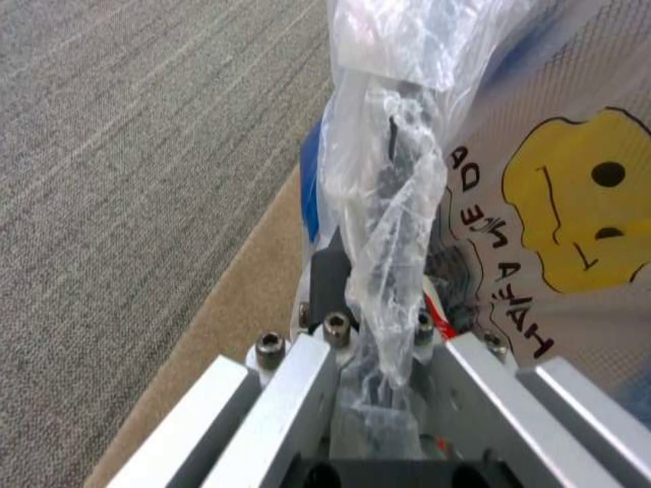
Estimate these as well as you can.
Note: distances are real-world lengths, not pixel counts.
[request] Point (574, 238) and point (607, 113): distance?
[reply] 5.7 centimetres.
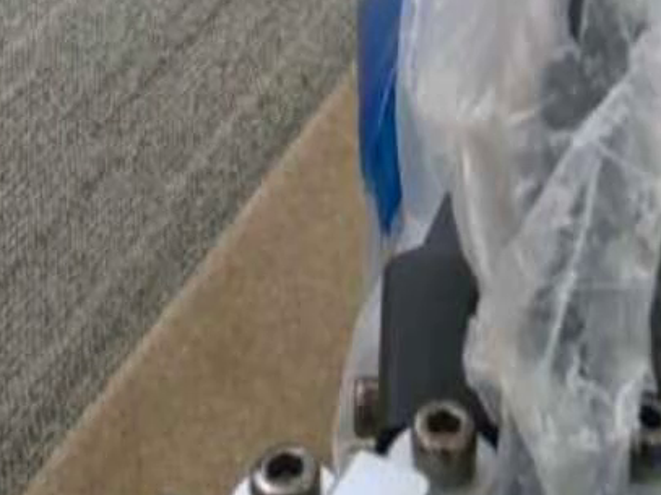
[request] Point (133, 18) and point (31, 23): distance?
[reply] 6.7 centimetres.
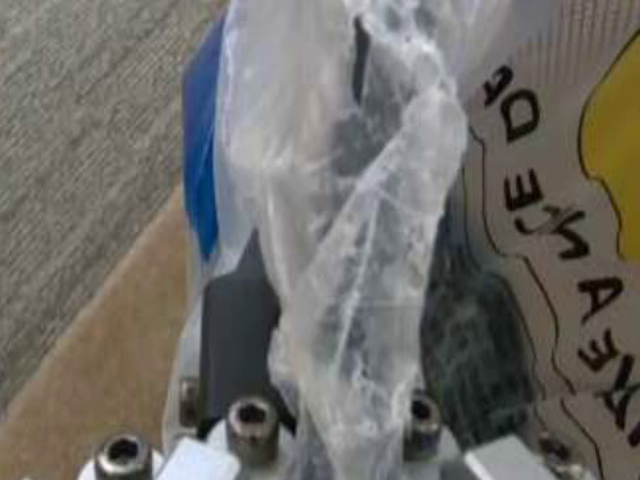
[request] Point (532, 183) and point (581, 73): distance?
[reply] 3.5 centimetres.
